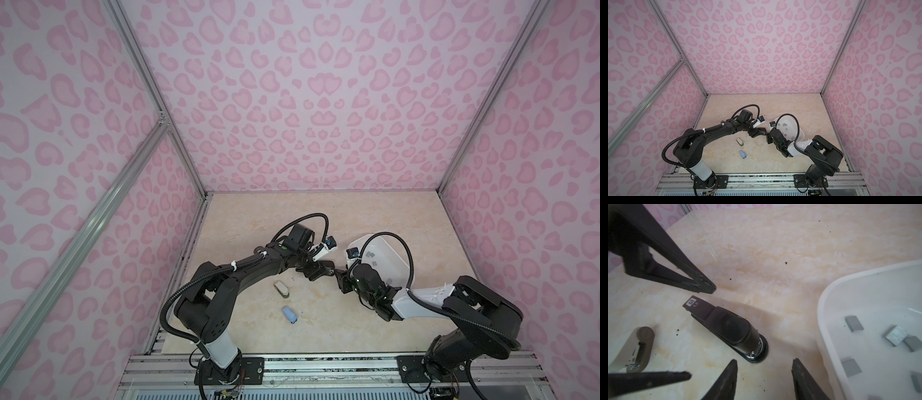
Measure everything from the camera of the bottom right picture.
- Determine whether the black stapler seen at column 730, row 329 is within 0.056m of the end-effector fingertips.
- yes
